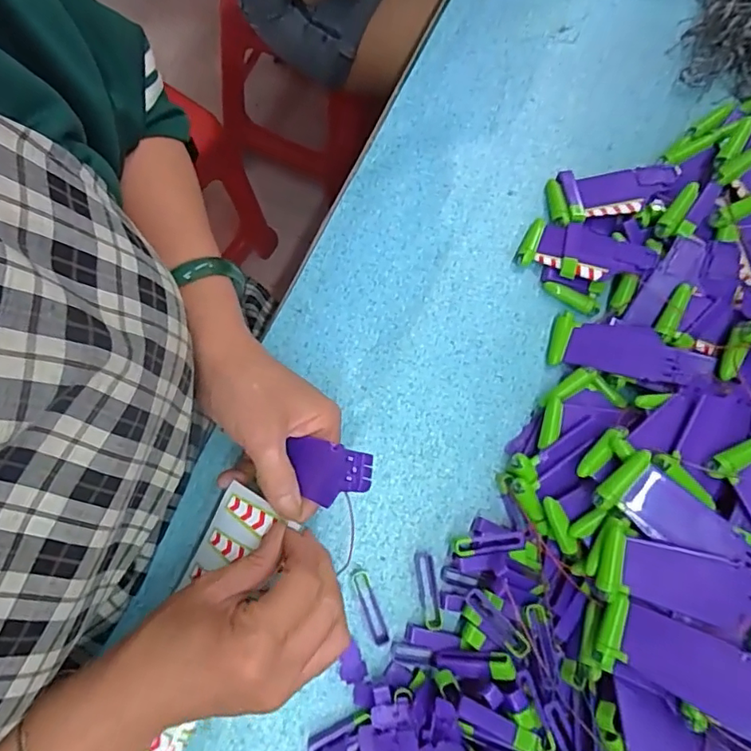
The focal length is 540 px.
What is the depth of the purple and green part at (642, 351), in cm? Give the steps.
Edges: (551, 338), (714, 369)
Physical span ≈ 11.8 cm
Span in pixels = √((714 - 551)² + (369 - 338)²) = 166 px
Depth = focal length · physical span / span in pixels = 540 · 11.8 / 166 = 38.4 cm
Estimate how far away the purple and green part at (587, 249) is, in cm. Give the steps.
Edges: (524, 234), (650, 271)
Physical span ≈ 9.8 cm
Span in pixels = √((650 - 524)² + (271 - 234)²) = 131 px
Depth = focal length · physical span / span in pixels = 540 · 9.8 / 131 = 40.4 cm
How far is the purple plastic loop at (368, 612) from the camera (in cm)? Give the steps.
Edges: (355, 568), (384, 645)
Physical span ≈ 5.5 cm
Span in pixels = √((384 - 355)² + (645 - 568)²) = 82 px
Depth = focal length · physical span / span in pixels = 540 · 5.5 / 82 = 36.2 cm
